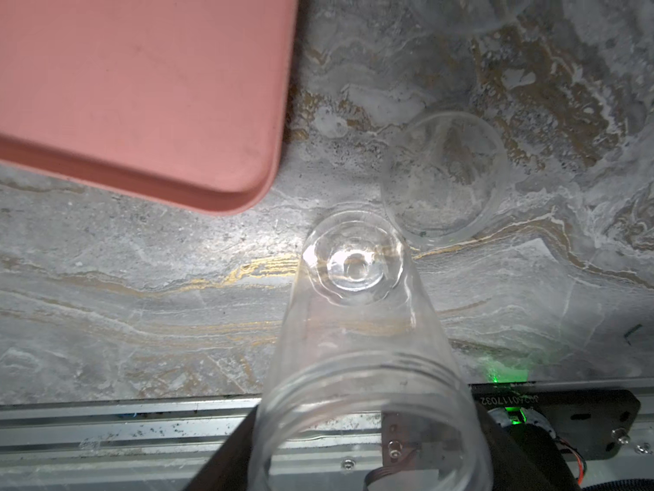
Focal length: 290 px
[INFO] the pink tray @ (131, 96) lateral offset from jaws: Left by 11.4 cm
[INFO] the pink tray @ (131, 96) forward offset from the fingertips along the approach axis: 9.1 cm
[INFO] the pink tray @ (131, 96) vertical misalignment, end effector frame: Up by 8.9 cm
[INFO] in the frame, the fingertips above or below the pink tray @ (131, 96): Below
